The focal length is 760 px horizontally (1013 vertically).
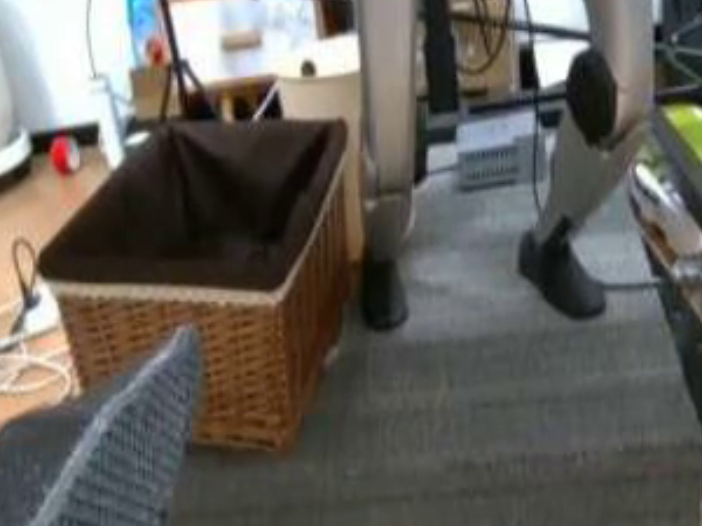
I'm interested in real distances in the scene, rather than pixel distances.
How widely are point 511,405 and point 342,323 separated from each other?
34.5 centimetres

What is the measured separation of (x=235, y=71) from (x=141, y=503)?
7.598 feet

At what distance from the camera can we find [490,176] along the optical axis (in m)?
1.578

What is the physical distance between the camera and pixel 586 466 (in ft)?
2.951

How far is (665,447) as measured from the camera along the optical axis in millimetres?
876

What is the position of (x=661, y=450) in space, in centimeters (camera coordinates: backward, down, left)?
(-87.7, 17.1, -38.1)

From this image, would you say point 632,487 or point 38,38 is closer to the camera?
point 632,487

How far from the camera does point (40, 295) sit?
1.816 m

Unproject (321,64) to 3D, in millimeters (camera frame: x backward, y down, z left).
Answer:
(-1359, -258, 44)

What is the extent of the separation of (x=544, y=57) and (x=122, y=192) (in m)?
1.477

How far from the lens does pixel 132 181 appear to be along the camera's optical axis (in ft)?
3.924

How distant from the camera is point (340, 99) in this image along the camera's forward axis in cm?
130.4

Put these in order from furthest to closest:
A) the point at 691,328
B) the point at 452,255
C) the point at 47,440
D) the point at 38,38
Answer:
the point at 38,38 → the point at 452,255 → the point at 691,328 → the point at 47,440

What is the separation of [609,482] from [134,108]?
6.308 ft

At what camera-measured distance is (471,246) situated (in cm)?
138.2

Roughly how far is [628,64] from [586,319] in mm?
327

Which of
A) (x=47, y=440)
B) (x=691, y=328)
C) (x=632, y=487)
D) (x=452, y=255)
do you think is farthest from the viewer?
(x=452, y=255)

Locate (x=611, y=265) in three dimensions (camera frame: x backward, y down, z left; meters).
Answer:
(-1.231, 0.002, -0.441)

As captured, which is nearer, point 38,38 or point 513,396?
point 513,396

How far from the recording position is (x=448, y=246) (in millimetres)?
1398

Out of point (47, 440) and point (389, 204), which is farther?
point (389, 204)

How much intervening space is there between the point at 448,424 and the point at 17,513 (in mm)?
941

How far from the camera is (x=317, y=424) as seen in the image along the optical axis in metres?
1.056
